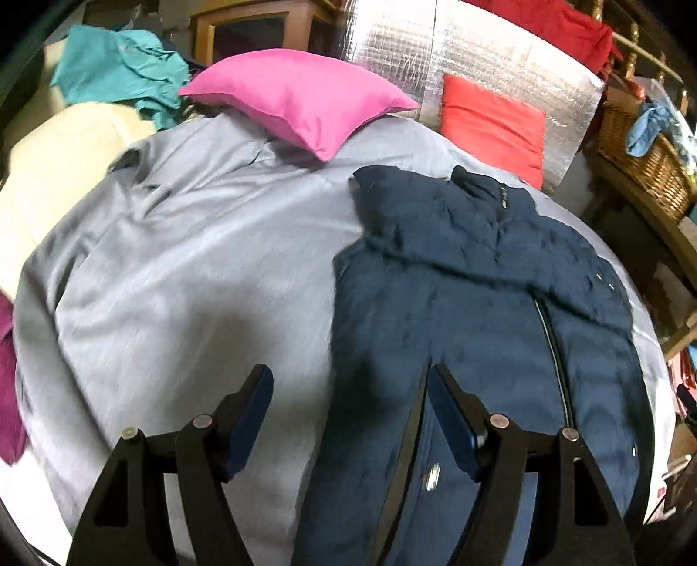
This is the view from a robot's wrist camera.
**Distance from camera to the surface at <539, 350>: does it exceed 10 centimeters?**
yes

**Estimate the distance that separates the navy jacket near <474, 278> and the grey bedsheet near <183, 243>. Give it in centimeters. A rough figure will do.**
Approximately 32 centimeters.

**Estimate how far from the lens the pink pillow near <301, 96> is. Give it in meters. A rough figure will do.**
Its depth is about 0.33 meters.

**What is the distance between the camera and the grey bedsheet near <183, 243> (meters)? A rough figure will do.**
Close to 0.26 meters.

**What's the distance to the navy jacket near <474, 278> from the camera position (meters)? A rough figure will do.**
The depth is 0.25 meters.

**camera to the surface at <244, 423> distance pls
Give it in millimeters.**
About 74 millimeters.

